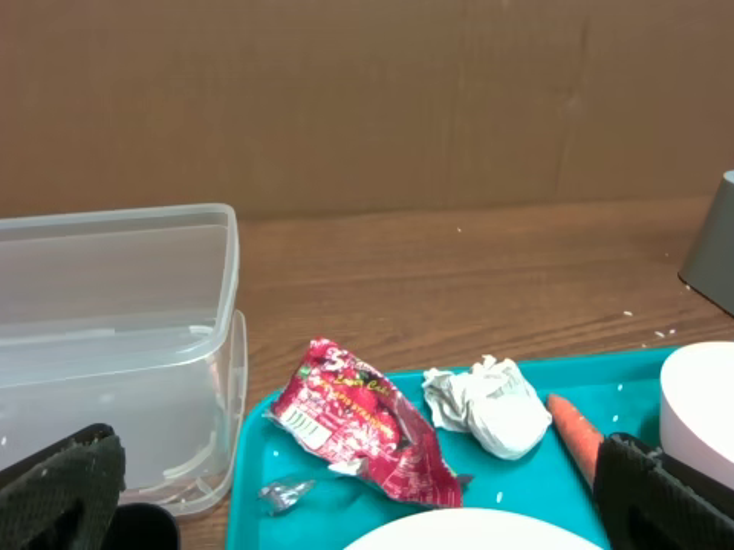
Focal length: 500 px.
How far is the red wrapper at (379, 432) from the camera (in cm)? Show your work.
Actual span ≈ 12.0 cm
Opposite edges: (292, 378), (459, 483)
Span in the image = √((459 − 292)² + (483 − 378)²) = 197 px
Distance from the camera = focal length × actual span / span in the image = 500 × 12.0 / 197 = 30.5 cm
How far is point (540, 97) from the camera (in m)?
0.59
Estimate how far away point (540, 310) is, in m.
0.44
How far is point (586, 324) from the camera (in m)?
0.42
